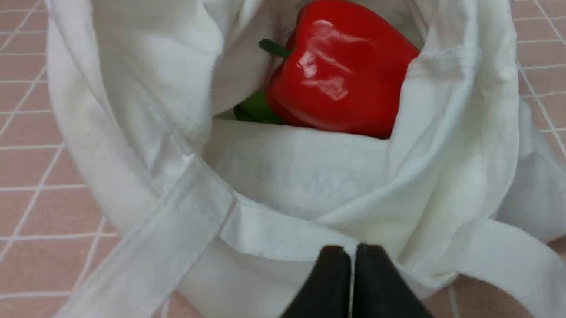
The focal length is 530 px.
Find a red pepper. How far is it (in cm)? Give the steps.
Pixel: (340, 69)
Edges: (311, 127), (353, 2)
Apparent span = √((353 − 311)² + (127 − 2)²) = 132 px
Actual span ≈ 6.6 cm
Depth = focal length × actual span ÷ apparent span = 530 × 6.6 ÷ 132 = 26.5 cm
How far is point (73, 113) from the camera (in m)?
0.189
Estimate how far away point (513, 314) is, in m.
0.263
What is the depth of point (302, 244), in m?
0.191
